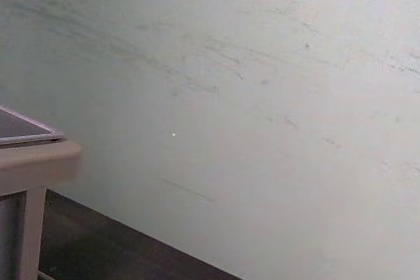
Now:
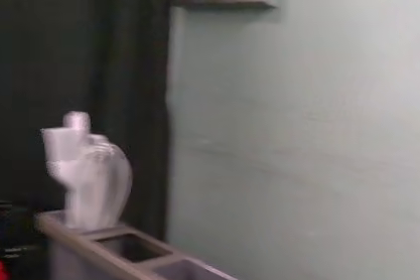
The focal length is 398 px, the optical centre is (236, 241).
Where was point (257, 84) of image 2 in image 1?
out of view
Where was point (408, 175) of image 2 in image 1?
[290, 74]
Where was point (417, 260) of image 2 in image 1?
[289, 173]
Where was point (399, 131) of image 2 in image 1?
[286, 18]
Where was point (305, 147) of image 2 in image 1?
[175, 25]
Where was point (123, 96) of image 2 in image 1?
out of view
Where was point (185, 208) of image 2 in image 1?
[14, 93]
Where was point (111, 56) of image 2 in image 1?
out of view
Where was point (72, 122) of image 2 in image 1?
out of view
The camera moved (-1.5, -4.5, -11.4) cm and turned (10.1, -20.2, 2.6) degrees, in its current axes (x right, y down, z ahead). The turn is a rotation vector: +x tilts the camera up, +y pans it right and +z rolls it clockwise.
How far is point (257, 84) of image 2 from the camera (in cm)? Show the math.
Same point in image 1: out of view, so can't triangulate
Depth ≈ 85.1 cm
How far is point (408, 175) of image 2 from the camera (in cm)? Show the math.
Same point in image 1: (290, 74)
Lens distortion: small
Corrected for the turn = (290, 74) rotated by (-10.1, 20.2, -2.6) degrees = (432, 133)
Disparity in y = 133 - 175 = -42 px
Pixels from centre = 133 - 241 = -108 px
Depth = (focal length × move down - pixels from centre × move ahead) / disparity = (398 × (-4.5) - (-108) × (-11.4)) / (-42) = (-1791 - 1231.2) / (-42) = -3022.2 / (-42) = 72.0 cm
